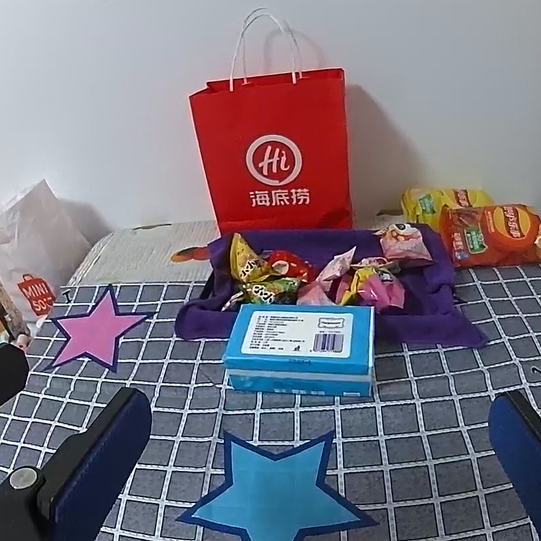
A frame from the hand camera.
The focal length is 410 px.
the purple cloth @ (x=429, y=317) depth from viewpoint: 47 cm
line length the blue box @ (x=280, y=347) to the red paper bag @ (x=273, y=148): 31 cm
width (the blue box @ (x=280, y=347)): 10 cm
